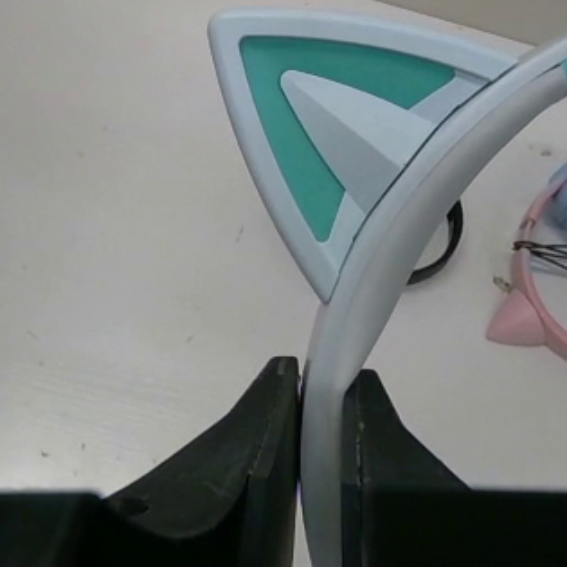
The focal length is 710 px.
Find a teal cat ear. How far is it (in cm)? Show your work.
Pixel: (335, 96)
Edges: (214, 17), (403, 167)
Span in the image = √((403 - 214)² + (167 - 17)²) = 241 px
True span ≈ 4.2 cm
Depth = focal length · true span / span in the image = 710 · 4.2 / 241 = 12.4 cm
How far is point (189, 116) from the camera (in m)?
0.64
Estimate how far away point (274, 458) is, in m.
0.09
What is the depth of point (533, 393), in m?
0.59
